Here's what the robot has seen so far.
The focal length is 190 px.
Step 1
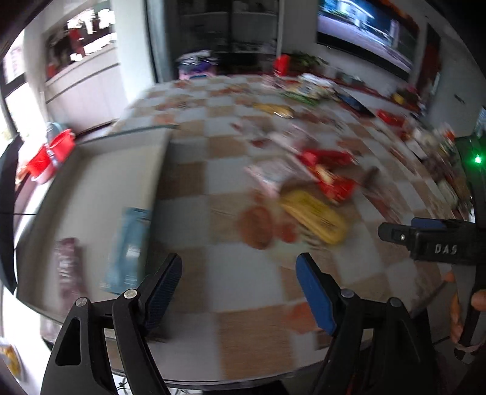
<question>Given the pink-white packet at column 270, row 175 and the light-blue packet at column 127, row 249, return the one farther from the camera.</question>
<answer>The pink-white packet.</answer>
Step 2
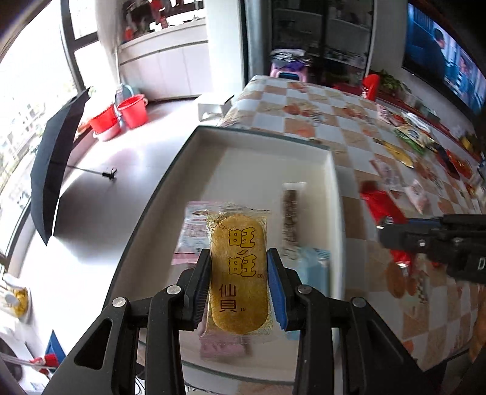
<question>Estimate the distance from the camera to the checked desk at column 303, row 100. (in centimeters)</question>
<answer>41.0 centimetres.</answer>
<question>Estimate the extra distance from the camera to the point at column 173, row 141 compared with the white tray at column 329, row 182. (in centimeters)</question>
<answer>102.0 centimetres.</answer>
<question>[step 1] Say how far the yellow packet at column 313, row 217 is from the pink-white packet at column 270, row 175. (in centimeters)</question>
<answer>7.0 centimetres.</answer>
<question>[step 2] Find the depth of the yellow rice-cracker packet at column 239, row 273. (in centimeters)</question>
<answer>10.7 centimetres.</answer>
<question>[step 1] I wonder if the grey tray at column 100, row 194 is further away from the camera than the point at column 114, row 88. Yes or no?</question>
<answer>No.</answer>
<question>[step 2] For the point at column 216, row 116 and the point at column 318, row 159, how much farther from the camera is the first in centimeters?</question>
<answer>112.4 centimetres.</answer>
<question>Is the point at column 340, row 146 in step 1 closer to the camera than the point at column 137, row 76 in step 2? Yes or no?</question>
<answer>Yes.</answer>
